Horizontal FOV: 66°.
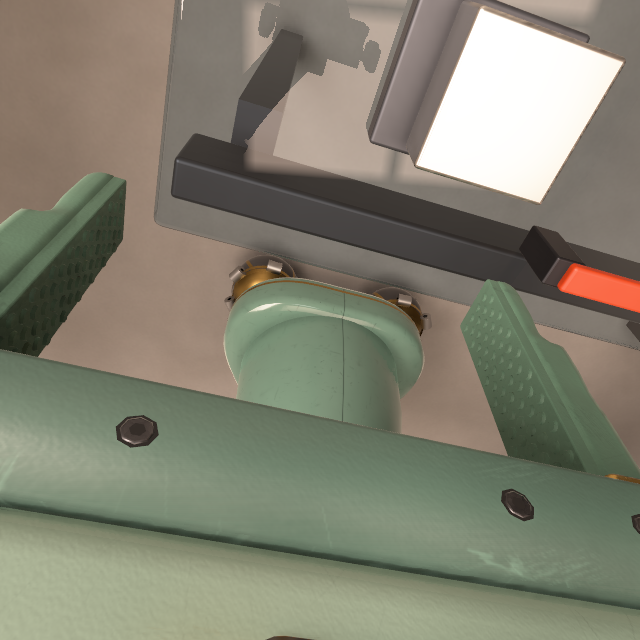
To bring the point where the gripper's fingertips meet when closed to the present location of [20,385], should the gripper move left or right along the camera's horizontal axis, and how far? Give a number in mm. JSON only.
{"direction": "left", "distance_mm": 32}

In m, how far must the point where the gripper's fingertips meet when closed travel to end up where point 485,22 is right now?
0.196

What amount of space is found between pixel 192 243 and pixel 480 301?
45.16 inches

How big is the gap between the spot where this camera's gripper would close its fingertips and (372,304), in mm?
940

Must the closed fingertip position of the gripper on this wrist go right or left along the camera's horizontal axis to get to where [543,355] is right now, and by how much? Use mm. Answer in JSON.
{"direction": "right", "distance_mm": 60}

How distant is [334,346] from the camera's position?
0.963 metres

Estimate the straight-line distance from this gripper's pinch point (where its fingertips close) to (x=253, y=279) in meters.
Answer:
0.989

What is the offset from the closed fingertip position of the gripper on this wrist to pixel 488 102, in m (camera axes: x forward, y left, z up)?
(0.129, -0.100, 0.106)

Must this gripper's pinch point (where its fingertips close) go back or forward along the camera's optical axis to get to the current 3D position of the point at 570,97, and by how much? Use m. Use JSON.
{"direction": "forward", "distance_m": 0.128}

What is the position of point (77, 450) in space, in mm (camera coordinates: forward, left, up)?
(54, 27, -14)

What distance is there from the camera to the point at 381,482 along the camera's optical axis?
62mm

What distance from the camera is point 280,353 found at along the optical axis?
966 mm

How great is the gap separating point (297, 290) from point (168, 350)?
57.3 centimetres

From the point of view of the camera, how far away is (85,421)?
57 millimetres

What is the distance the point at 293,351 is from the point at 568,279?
2.131 feet

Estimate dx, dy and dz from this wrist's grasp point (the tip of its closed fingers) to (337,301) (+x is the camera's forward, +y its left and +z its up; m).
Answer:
(0.900, -0.041, 0.021)

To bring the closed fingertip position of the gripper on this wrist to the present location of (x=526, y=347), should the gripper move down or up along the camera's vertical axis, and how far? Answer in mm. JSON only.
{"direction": "down", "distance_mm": 26}

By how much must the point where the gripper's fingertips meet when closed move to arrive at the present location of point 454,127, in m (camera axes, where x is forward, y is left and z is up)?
(0.138, -0.083, 0.095)

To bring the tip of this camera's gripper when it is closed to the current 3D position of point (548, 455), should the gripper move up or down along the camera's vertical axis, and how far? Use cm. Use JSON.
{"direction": "down", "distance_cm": 4.9}

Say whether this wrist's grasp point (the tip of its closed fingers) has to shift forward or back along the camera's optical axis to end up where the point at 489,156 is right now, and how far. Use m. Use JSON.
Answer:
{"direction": "forward", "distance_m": 0.148}
